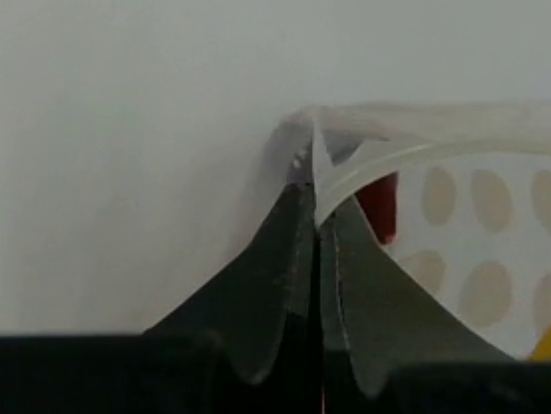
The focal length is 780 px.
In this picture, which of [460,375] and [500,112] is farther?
[500,112]

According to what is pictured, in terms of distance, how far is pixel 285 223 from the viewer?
0.122 metres

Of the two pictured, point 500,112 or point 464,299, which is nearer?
point 464,299

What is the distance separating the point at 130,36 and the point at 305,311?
31.3 centimetres

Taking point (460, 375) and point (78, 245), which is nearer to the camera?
point (460, 375)

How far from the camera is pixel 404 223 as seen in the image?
39.4cm

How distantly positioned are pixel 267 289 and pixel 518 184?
1.109 feet

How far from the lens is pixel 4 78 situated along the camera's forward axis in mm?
357

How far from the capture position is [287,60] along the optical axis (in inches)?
15.87

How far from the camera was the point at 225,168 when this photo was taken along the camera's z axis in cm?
37.9

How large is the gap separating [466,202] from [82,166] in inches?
7.51

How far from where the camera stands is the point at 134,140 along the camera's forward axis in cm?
36.8

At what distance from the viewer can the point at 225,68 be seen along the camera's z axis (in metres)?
0.391

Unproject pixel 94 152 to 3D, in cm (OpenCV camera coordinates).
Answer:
(-8.3, -2.6, 36.1)

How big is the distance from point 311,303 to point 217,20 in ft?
1.055

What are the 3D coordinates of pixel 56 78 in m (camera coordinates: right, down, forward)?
(-0.102, -0.060, 0.364)

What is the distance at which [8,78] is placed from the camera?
35.7 centimetres

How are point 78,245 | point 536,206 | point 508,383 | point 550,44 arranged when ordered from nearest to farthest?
point 508,383 < point 78,245 < point 536,206 < point 550,44

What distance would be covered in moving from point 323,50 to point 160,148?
0.345 ft

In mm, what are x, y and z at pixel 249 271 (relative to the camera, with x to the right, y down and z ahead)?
(-3, 8, 102)

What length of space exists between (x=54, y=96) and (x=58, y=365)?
344mm

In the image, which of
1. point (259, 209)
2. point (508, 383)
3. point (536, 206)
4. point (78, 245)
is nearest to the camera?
point (508, 383)

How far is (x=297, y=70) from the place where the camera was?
1.324 feet
